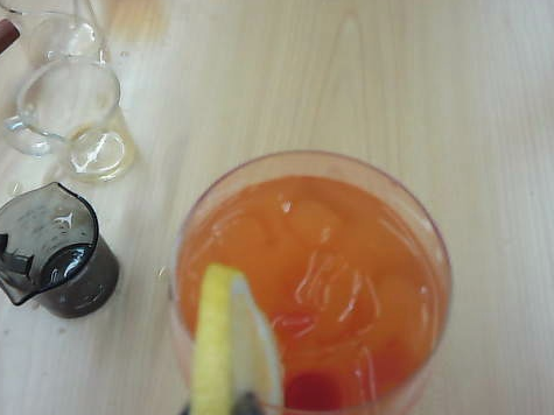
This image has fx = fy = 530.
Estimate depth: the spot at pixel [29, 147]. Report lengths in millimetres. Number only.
373
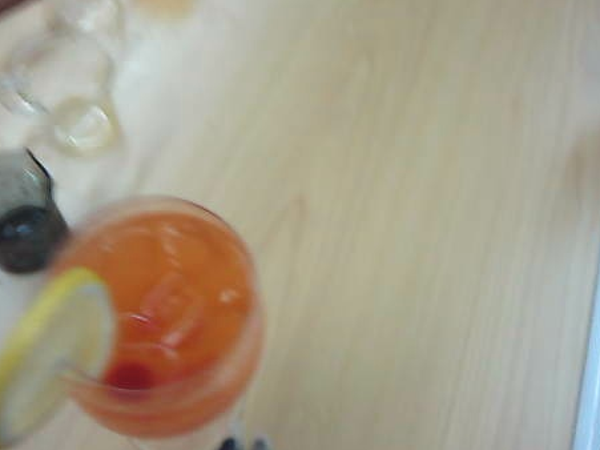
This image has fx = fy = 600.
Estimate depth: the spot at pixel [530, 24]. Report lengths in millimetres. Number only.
536
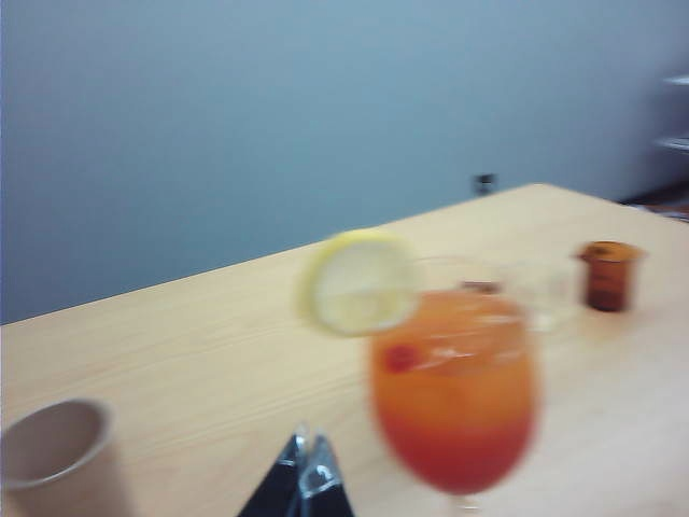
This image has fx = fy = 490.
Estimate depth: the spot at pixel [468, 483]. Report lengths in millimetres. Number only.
202
